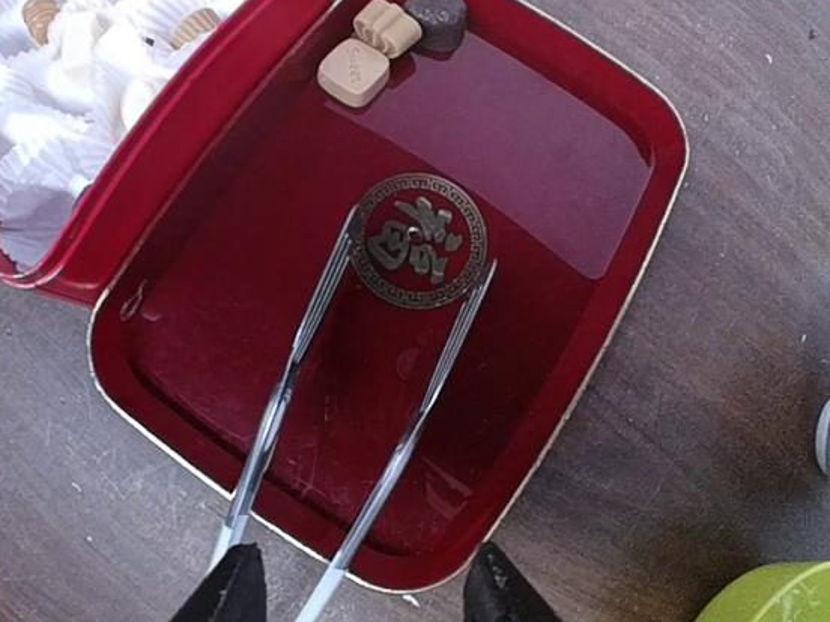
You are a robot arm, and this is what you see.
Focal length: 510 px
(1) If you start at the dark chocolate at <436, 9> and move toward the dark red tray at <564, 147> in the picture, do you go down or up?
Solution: Down.
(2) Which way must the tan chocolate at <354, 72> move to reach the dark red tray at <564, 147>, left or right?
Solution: Right.
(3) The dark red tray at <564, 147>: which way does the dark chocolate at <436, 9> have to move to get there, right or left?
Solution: Right.
